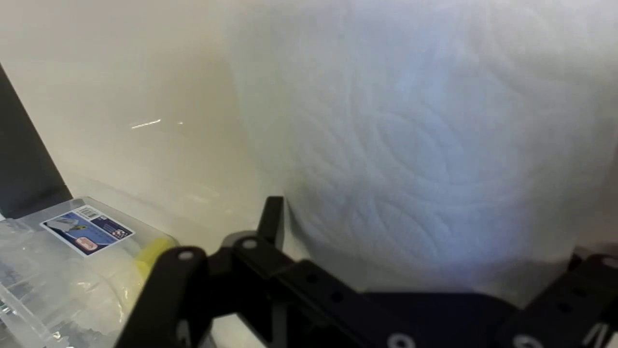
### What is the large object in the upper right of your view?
It is a white paper towel with an embossed pattern.

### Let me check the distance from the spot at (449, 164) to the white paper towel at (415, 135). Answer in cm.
1.7

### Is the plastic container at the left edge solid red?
No, it's clear.

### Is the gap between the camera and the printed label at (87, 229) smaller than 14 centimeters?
No.

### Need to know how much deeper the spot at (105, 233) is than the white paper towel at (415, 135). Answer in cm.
18.4

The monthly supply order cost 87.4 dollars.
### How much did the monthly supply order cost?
The monthly supply order cost 87.4 dollars.

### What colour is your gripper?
Black.

